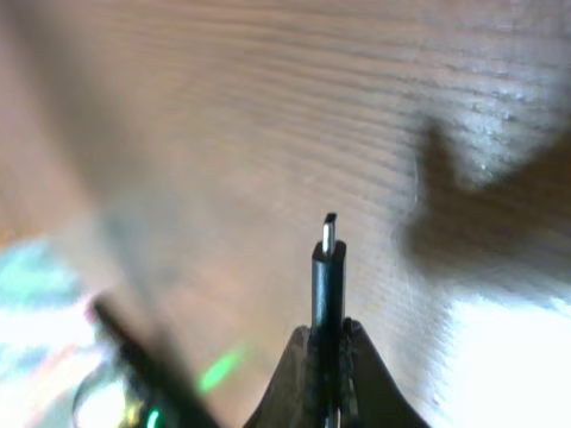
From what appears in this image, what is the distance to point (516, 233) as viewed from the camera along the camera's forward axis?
7.6 centimetres

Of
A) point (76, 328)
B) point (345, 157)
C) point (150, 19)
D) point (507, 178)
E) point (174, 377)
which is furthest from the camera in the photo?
point (76, 328)

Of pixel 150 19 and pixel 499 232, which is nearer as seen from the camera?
pixel 499 232

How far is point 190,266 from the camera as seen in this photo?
22.5cm

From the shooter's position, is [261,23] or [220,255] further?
[220,255]

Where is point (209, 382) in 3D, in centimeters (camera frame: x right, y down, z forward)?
(-5.8, 13.2, 30.7)

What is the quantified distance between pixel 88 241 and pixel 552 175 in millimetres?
428

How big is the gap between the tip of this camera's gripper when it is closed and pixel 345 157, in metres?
0.051

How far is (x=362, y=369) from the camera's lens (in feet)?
0.227

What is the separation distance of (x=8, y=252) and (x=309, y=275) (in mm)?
850

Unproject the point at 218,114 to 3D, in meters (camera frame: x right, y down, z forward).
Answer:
(-0.023, -0.035, 0.138)

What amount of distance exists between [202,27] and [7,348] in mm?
991

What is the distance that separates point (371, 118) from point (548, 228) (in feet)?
0.147

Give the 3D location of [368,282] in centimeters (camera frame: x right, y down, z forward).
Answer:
(2.6, 2.1, 11.7)

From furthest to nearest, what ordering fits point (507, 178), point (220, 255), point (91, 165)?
point (91, 165) > point (220, 255) > point (507, 178)

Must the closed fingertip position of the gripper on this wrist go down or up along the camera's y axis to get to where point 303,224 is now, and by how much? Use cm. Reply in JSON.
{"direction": "up", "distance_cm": 3.1}

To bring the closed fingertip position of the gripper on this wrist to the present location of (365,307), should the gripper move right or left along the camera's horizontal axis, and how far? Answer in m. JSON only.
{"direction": "right", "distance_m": 0.019}

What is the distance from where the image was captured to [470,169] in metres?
0.078

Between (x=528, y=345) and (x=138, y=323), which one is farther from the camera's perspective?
(x=138, y=323)

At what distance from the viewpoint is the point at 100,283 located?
1.546 feet

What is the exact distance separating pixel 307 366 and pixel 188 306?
0.663ft

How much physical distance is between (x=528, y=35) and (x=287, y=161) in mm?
74

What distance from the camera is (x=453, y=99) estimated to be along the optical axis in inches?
2.93

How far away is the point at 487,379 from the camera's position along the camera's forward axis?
0.325 ft

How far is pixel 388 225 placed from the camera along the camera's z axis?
0.102 meters

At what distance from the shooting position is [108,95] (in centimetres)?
20.4

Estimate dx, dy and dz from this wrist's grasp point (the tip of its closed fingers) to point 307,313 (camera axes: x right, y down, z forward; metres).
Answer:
(0.001, 0.005, 0.058)
